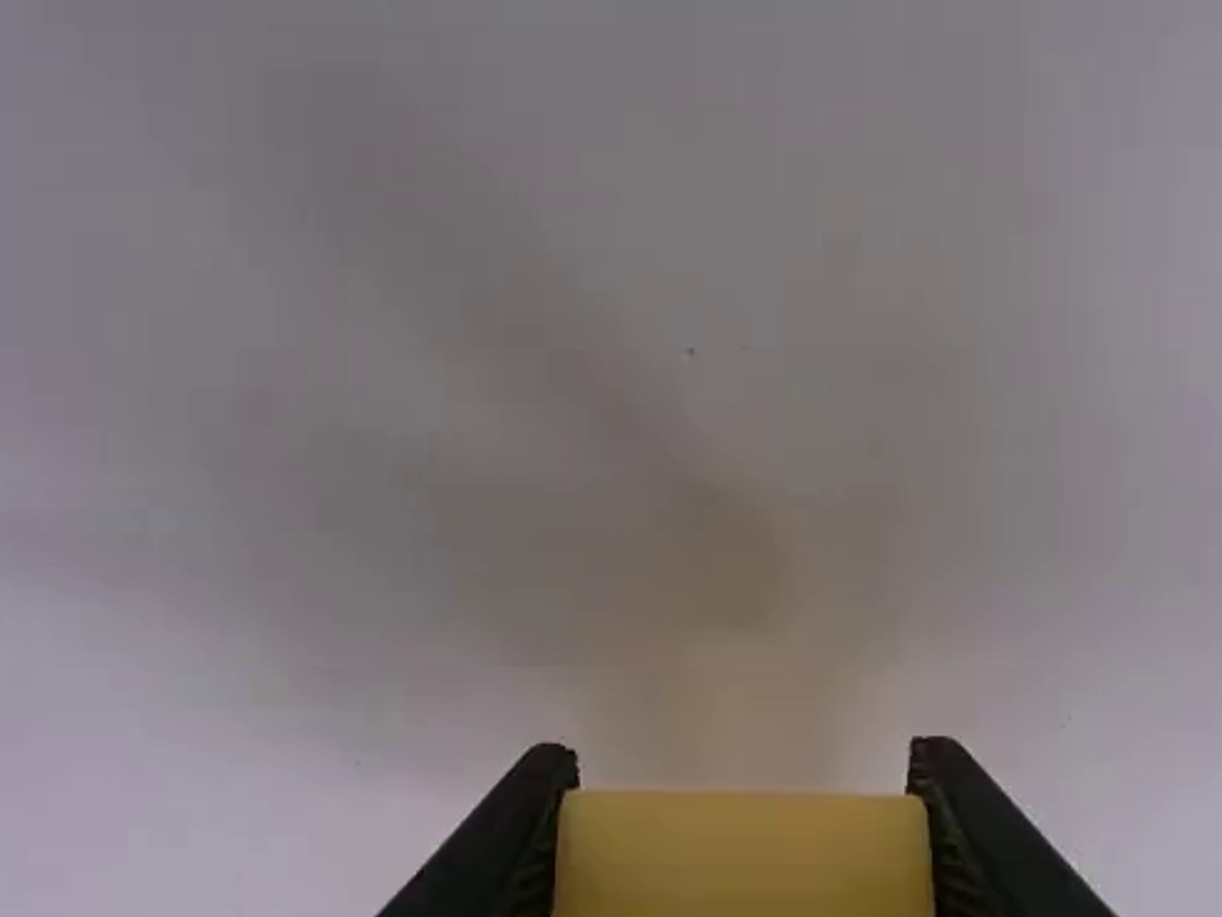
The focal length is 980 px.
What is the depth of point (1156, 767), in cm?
13.2
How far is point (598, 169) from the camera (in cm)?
7.9
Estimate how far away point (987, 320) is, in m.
0.09
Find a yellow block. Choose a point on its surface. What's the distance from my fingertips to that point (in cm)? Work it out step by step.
Where the fingertips would meet: at (753, 796), depth ≈ 9.5 cm
Yellow block: at (707, 910), depth ≈ 7.8 cm
Forward = object depth − fingertip depth = 7.8 − 9.5 = -1.7 cm
Right of the fingertips ≈ -0.4 cm
Down from the fingertips ≈ 0.3 cm
Distance = √(forward² + right² + down²) = √((-1.7)² + (-0.4)² + 0.3²) = 1.8 cm
